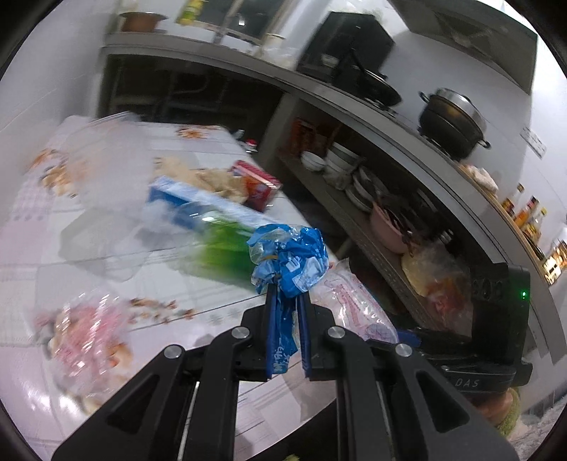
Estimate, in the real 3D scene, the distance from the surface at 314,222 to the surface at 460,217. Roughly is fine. Straight line: 89 centimeters.
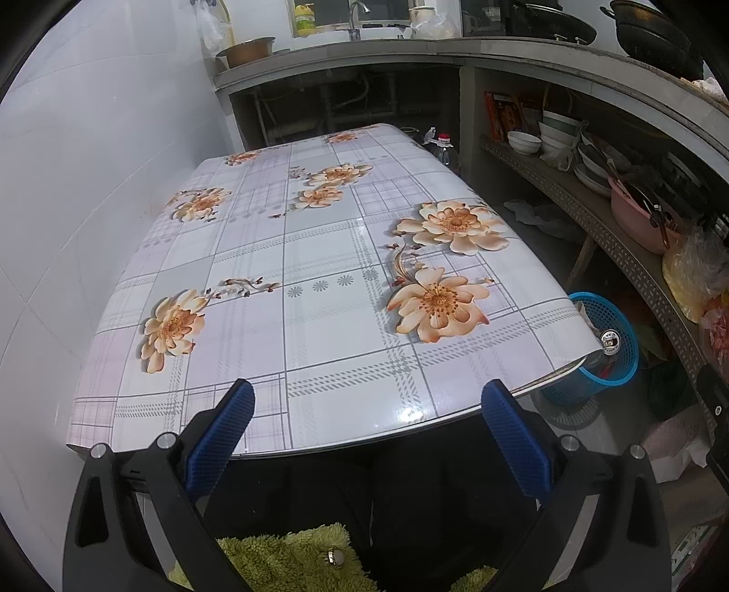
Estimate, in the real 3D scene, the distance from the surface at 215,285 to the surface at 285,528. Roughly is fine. Straight line: 25 centimeters.
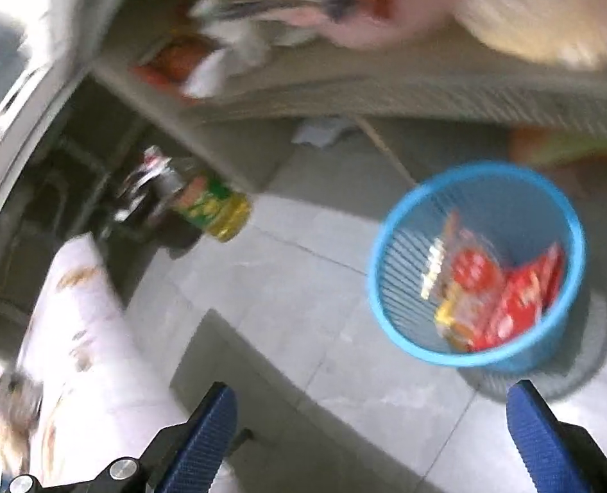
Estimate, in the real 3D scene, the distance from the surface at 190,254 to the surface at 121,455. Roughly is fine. Straight line: 118 centimeters.
